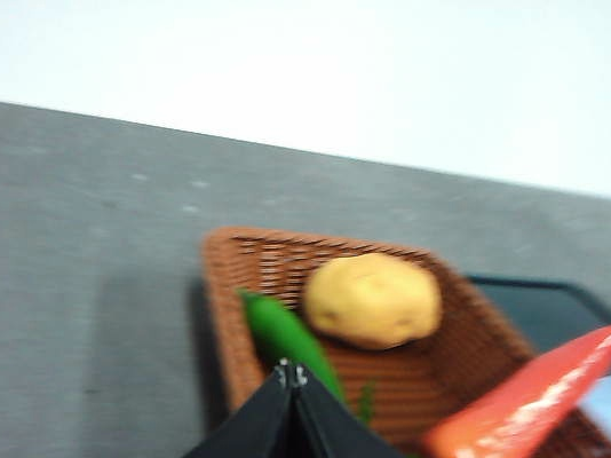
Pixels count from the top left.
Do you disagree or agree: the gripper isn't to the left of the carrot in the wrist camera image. disagree
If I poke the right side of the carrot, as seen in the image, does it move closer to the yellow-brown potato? yes
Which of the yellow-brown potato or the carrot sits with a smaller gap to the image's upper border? the yellow-brown potato
